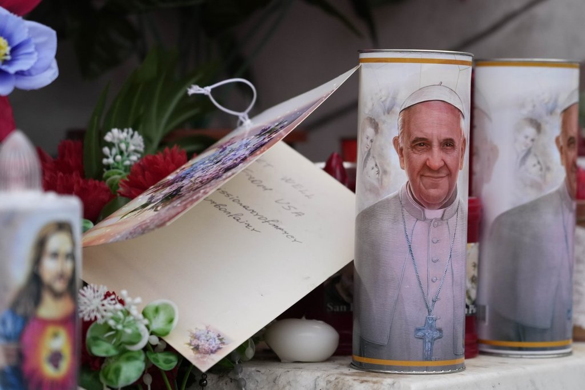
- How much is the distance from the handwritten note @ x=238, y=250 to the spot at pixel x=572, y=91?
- about 223 millimetres
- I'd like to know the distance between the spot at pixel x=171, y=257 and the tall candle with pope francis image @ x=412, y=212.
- about 134 millimetres
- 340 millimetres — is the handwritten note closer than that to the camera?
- no
